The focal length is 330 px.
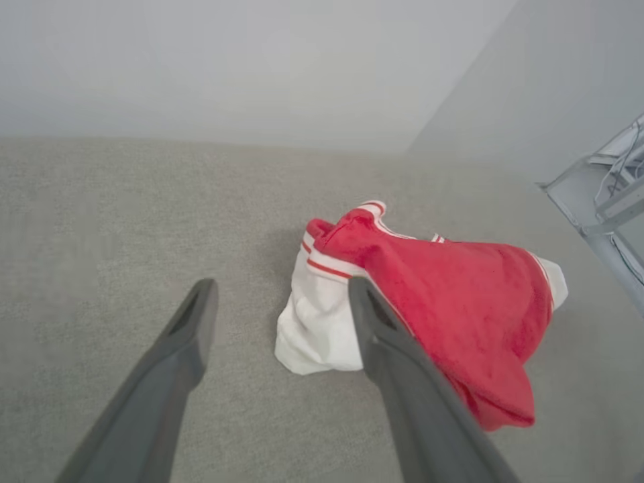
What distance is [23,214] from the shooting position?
0.801ft

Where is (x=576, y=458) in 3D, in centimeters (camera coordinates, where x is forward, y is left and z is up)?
(33.6, -24.7, -21.1)

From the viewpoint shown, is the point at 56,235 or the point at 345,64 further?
the point at 345,64

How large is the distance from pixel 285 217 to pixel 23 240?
0.748 feet

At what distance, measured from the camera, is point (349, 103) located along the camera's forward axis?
24.91 inches

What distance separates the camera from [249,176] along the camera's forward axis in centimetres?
37.0

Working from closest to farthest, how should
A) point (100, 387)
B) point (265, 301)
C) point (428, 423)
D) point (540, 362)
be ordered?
point (428, 423), point (100, 387), point (265, 301), point (540, 362)

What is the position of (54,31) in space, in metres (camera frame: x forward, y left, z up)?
(0.342, 0.317, 0.251)

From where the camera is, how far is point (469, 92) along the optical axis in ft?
2.459

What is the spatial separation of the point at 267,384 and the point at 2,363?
0.570 feet

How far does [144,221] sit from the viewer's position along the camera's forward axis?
28.1cm

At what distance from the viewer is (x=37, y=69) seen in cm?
36.6

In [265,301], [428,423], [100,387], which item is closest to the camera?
[428,423]

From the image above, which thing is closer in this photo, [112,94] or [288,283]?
[288,283]

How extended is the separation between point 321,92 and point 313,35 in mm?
107

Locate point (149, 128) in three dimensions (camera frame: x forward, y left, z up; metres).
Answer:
(0.495, 0.275, 0.182)

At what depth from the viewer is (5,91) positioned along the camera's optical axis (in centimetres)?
36.8

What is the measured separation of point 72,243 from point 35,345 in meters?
0.083

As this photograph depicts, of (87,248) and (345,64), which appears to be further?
(345,64)

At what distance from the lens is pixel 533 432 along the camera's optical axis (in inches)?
12.93

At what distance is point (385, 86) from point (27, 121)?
1.950 ft

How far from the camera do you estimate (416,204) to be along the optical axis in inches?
18.00

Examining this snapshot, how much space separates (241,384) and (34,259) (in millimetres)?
184
